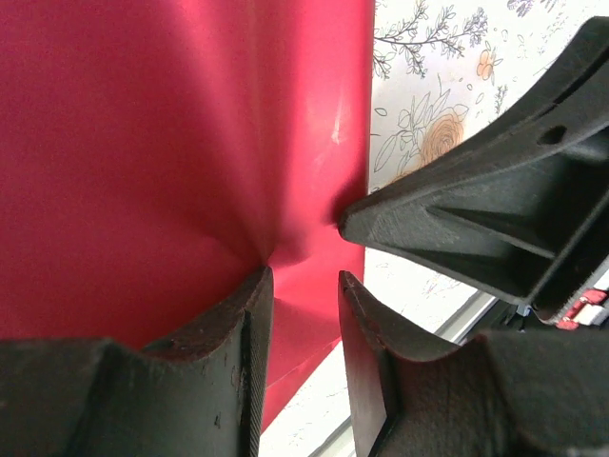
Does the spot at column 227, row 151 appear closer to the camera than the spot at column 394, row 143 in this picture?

yes

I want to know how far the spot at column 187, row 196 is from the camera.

approximately 11.7 cm

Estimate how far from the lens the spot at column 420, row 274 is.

approximately 24.2 cm

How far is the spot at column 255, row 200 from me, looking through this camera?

approximately 13.4 cm

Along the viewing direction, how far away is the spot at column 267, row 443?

approximately 20.2 cm

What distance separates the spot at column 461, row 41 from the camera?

approximately 18.8 cm

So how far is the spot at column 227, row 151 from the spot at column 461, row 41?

approximately 14.4 cm

